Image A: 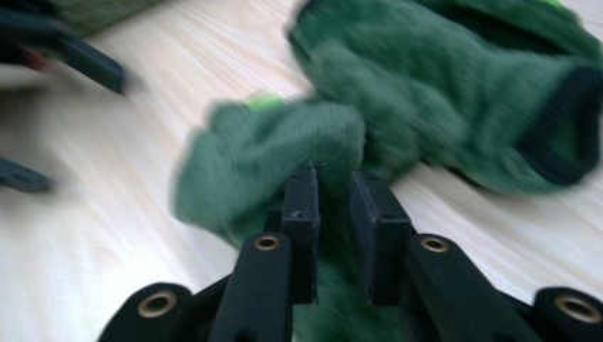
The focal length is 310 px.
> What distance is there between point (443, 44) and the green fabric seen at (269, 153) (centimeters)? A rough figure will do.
10
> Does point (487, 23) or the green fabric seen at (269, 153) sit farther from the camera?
point (487, 23)
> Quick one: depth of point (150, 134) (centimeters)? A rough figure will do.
20
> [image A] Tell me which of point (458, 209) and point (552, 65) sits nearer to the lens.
point (552, 65)
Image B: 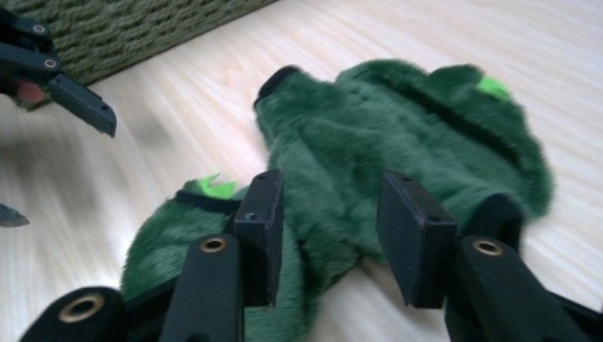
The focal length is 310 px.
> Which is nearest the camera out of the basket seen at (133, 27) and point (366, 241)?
point (366, 241)
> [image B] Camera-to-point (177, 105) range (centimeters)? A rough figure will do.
26
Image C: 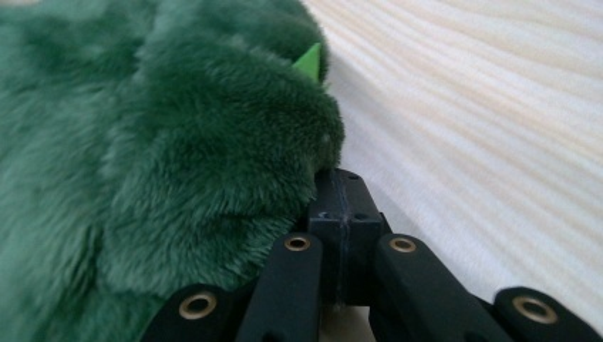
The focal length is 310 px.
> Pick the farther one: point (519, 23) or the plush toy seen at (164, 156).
point (519, 23)
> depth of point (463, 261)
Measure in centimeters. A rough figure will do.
10
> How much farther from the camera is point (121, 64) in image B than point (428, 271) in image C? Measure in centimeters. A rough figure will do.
23
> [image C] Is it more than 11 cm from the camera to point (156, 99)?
no
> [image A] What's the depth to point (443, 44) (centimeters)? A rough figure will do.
15
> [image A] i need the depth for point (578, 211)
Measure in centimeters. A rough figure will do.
15
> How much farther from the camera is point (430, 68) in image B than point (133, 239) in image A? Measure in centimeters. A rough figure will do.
10
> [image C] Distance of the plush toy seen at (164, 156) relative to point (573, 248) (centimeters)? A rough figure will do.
12
